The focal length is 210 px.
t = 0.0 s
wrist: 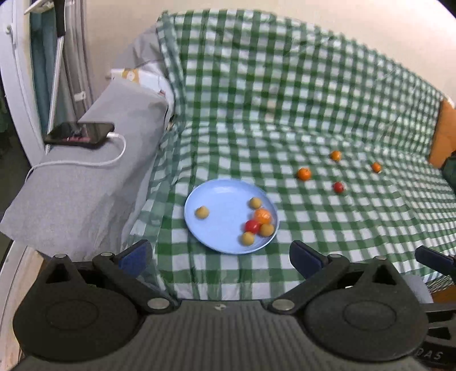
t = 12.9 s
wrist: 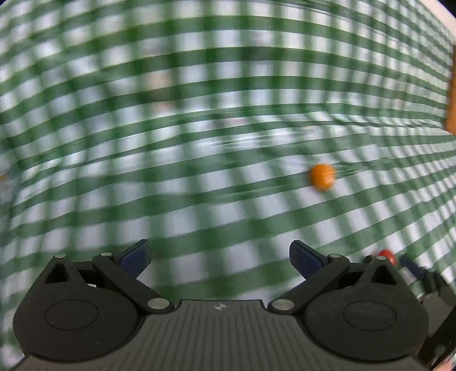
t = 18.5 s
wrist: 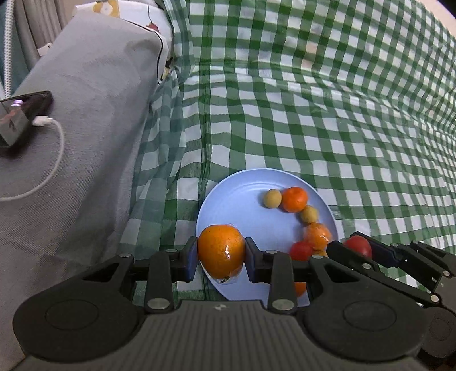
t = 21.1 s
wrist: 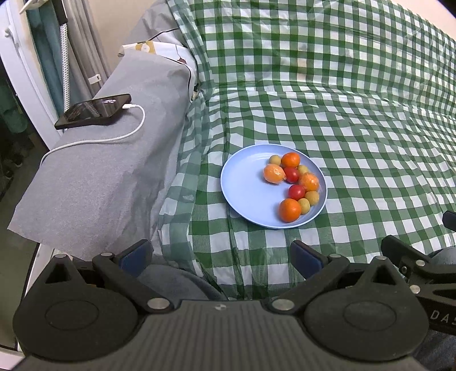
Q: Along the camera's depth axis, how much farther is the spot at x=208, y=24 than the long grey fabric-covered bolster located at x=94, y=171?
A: Approximately 267 millimeters
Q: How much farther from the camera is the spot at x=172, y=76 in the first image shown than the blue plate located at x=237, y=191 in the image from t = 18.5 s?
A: 325 millimeters
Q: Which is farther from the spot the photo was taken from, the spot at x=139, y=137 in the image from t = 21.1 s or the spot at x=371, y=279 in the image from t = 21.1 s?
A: The spot at x=139, y=137 in the image from t = 21.1 s
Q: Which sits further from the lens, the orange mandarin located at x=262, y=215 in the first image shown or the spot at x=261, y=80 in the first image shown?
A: The spot at x=261, y=80 in the first image shown
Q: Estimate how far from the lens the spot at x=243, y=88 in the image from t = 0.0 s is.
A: Approximately 696 millimeters
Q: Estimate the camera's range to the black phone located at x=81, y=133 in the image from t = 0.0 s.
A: Approximately 336 millimeters
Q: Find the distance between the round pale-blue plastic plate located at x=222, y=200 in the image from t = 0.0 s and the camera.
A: Approximately 485 millimeters
